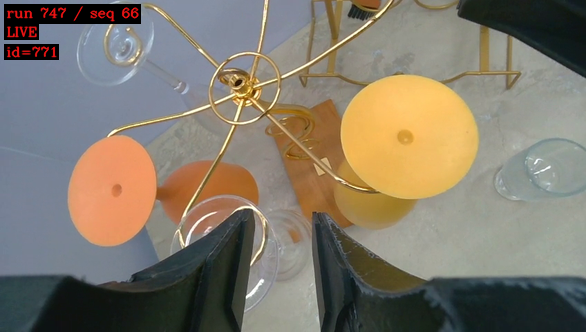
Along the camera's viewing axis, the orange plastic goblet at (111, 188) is 20.9 centimetres out.
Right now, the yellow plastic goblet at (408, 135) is 8.7 centimetres from the gripper tips.
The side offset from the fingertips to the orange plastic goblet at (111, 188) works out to 12.3 centimetres left.
